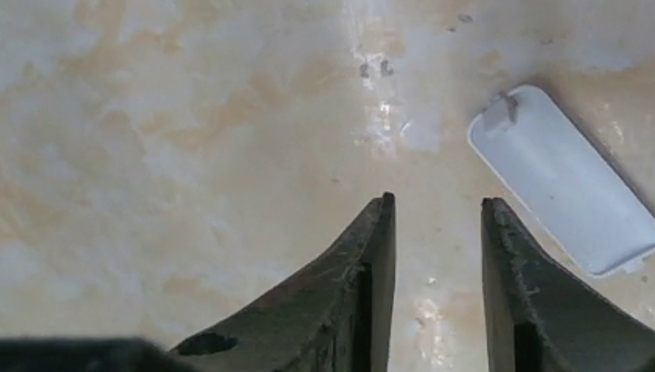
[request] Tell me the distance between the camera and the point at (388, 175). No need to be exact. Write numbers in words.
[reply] twenty-one centimetres
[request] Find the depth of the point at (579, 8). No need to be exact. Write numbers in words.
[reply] fifteen centimetres
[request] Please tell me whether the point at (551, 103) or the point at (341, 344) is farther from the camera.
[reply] the point at (551, 103)
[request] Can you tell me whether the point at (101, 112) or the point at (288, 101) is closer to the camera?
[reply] the point at (288, 101)
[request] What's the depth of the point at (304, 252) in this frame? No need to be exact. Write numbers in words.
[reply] twenty-four centimetres
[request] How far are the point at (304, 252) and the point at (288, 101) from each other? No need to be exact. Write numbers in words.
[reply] six centimetres
